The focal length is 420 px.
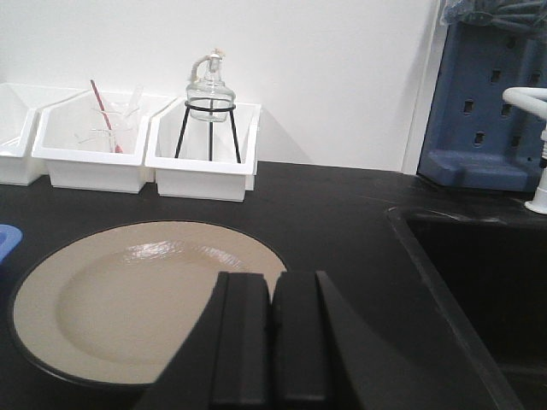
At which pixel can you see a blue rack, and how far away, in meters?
[487, 95], 0.763 meters

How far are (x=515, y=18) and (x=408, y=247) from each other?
1.345 feet

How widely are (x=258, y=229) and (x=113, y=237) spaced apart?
0.20 m

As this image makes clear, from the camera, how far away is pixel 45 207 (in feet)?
1.94

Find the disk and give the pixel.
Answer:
[129,299]

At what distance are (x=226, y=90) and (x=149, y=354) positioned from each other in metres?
0.45

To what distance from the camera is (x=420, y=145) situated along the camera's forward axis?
2.663ft

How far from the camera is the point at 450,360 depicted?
36.5 centimetres

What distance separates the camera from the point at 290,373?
0.08 meters

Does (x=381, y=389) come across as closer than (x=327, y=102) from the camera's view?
Yes

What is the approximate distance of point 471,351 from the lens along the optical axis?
1.231 feet

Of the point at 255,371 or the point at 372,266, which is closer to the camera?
the point at 255,371

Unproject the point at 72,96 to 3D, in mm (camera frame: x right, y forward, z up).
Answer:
(-345, 739, 165)

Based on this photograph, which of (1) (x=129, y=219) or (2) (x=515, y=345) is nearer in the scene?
(1) (x=129, y=219)

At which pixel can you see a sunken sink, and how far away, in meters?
(479,283), 0.637 meters

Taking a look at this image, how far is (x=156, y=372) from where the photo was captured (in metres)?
0.29

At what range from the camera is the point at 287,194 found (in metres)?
0.69

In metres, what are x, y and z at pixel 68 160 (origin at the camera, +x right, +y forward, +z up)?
(-0.287, 0.604, 0.045)

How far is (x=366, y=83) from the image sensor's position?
78.7cm

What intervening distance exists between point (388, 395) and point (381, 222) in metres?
0.57
